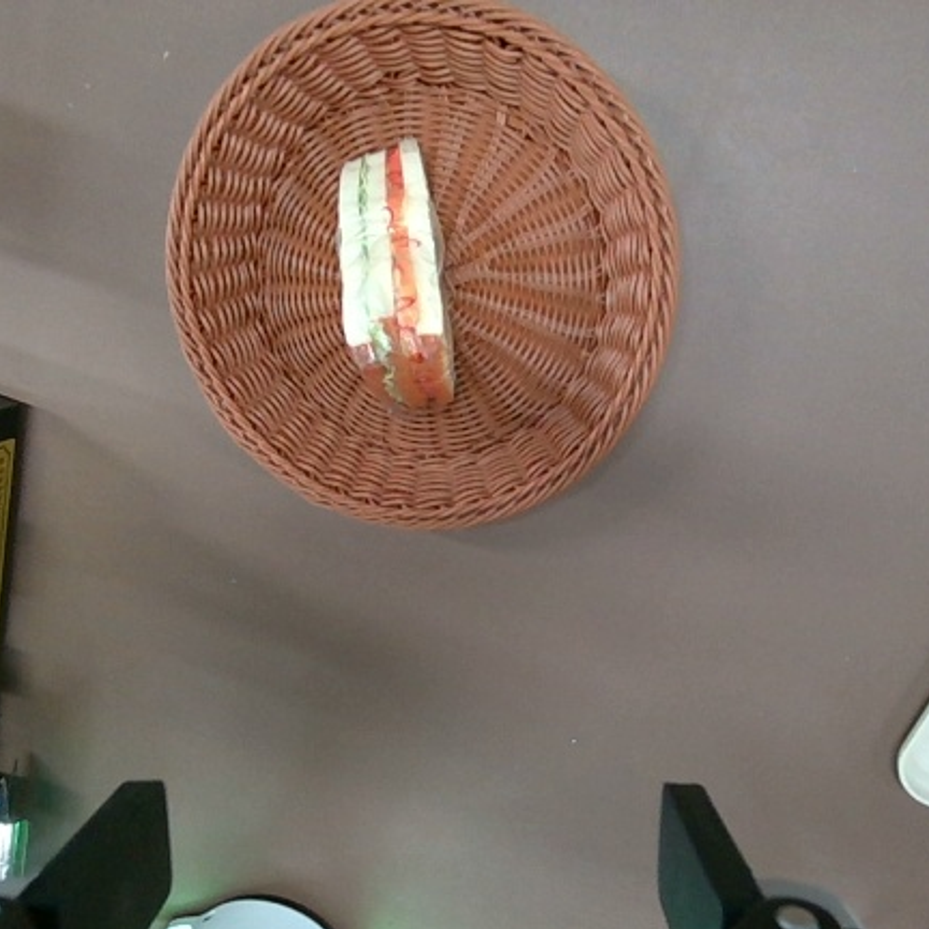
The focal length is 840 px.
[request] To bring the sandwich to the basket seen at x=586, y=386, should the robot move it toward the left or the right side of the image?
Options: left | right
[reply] right
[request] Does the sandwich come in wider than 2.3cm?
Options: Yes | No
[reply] Yes
